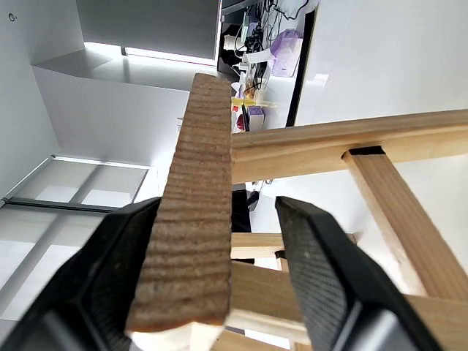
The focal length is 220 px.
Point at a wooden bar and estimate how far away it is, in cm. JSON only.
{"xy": [433, 272], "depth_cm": 9.9}
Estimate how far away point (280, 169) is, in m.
0.149
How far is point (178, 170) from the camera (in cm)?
9.7
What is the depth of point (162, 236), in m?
0.075
